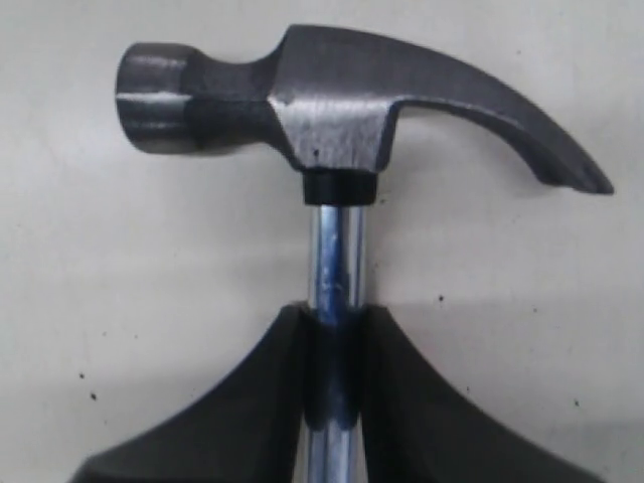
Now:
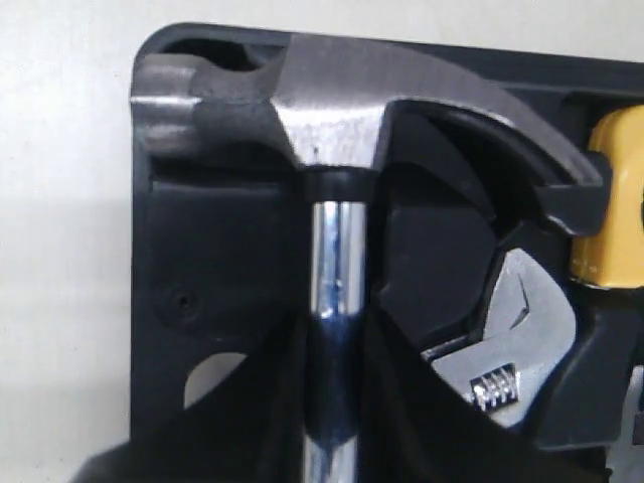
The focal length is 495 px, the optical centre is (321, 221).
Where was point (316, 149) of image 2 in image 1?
moved
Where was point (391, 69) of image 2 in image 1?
moved
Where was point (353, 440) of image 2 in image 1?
moved
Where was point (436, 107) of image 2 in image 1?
moved
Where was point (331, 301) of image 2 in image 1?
moved
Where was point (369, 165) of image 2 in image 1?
moved
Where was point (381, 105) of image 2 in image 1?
moved
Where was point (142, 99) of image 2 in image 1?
moved
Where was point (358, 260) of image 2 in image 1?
moved
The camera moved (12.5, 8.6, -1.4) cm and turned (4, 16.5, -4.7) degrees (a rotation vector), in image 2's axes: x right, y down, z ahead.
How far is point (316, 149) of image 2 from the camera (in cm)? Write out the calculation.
Same point in image 1: it moved, so can't triangulate
Estimated depth ≈ 10.6 cm
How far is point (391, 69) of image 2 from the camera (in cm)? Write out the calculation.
Same point in image 1: it moved, so can't triangulate
Estimated depth ≈ 10.7 cm
